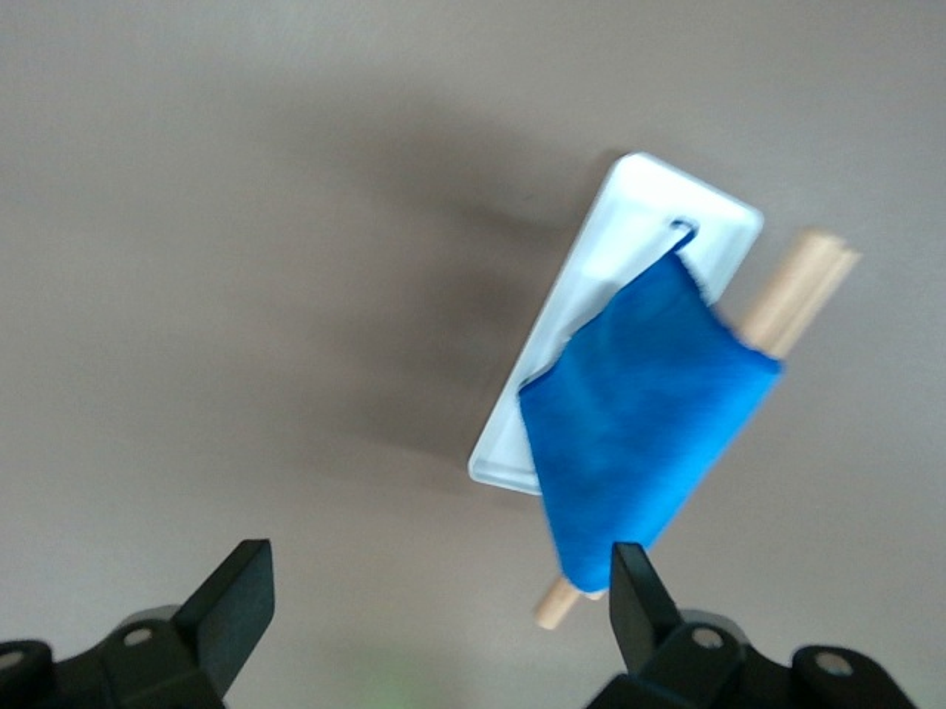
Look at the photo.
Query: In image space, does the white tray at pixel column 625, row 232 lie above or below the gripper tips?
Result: above
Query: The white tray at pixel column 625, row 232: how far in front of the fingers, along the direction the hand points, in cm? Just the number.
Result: 20.0
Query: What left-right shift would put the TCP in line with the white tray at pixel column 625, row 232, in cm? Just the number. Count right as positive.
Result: +10.1
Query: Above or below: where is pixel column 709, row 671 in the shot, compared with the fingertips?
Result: below
